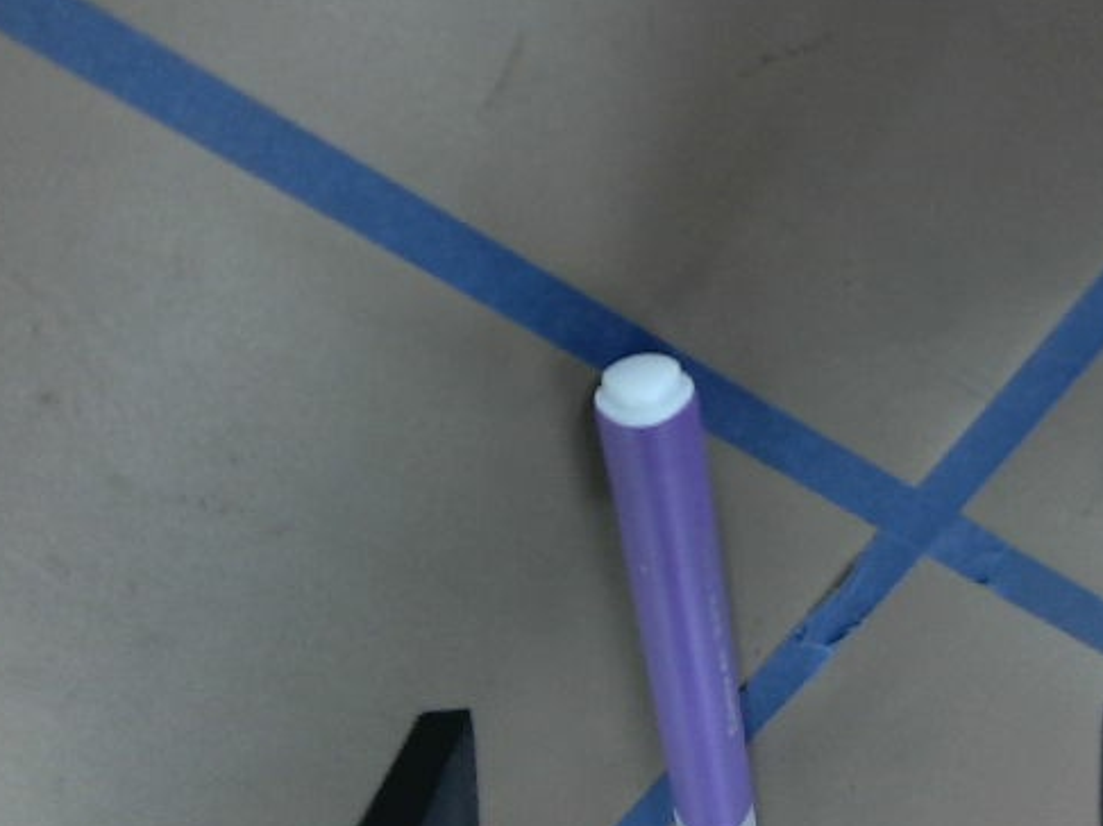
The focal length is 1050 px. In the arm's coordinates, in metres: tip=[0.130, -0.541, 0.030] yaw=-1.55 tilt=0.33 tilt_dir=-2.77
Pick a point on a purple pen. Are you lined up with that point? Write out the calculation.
Purple pen: pixel (645, 405)
Where the gripper would land: (746, 591)
Error right in the image ≈ -0.017 m
Error up in the image ≈ 0.045 m
Image right, in the arm's axes = (cos(yaw), sin(yaw)) = (cos(-1.55), sin(-1.55)) = (0.021, -1.000)
Image up, in the arm's axes = (-sin(yaw), cos(yaw)) = (1.000, 0.021)
Move = error right * image right + error up * image up = -0.017 * (0.021, -1.000) + 0.045 * (1.000, 0.021) = (0.045, 0.018) m
Target = tip + move = (0.130, -0.541) + (0.045, 0.018) = (0.175, -0.523) m
Distance to move = sqrt(0.045^2 + 0.018^2) = 0.048 m
Lined up (within 0.02 m)? 0.048 >= 0.02, so no
